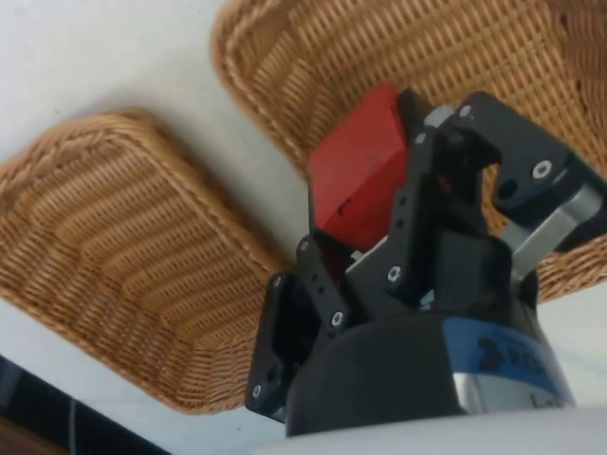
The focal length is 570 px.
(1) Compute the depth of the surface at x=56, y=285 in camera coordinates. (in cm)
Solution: approx. 46.5cm
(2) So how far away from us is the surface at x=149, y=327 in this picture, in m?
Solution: approx. 0.529m
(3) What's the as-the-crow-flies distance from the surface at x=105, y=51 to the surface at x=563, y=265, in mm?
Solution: approx. 341mm
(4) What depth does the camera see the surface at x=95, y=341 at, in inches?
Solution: approx. 19.2in
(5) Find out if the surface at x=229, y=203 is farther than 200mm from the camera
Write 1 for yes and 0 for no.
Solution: 1
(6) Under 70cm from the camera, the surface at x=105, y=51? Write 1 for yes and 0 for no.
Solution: 1
